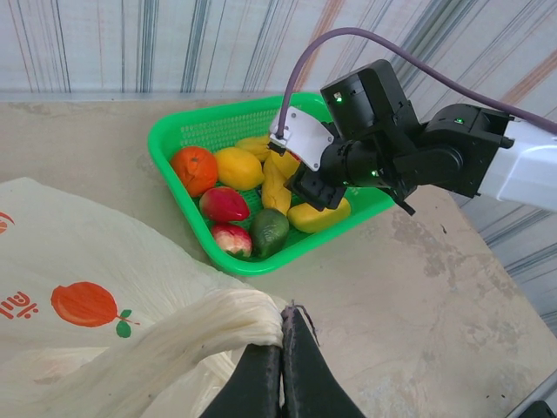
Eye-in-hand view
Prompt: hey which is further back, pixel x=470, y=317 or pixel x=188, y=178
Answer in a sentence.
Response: Of pixel x=470, y=317 and pixel x=188, y=178, the one sitting further away is pixel x=470, y=317.

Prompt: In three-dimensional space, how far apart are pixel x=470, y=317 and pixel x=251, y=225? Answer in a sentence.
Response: distance from pixel x=470, y=317 to pixel x=251, y=225 is roughly 43.4 centimetres

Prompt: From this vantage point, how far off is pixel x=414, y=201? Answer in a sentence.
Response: The depth of pixel x=414, y=201 is 72.9 centimetres.

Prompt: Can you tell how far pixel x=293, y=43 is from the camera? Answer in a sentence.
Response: In this image, the depth of pixel x=293, y=43 is roughly 70.6 centimetres.

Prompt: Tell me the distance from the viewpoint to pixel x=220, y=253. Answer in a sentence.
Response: Measured from the camera, pixel x=220, y=253 is 40.0 centimetres away.

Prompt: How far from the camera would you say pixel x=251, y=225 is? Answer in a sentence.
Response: The camera is separated from pixel x=251, y=225 by 49.8 centimetres.

